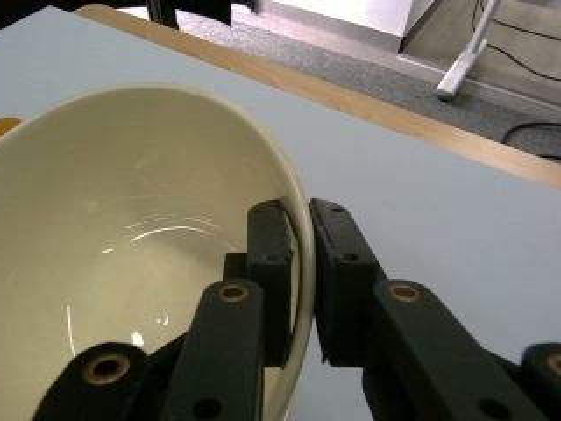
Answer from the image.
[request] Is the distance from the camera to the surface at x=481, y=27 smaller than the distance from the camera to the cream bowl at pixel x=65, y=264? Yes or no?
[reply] No.
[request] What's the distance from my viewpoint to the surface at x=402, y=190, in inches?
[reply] Roughly 13.0 in.
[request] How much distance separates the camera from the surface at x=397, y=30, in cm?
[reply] Roughly 168.0 cm.
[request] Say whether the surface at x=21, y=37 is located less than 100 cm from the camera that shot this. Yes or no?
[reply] Yes.
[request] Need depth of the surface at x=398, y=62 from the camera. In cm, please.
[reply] Roughly 169.1 cm.
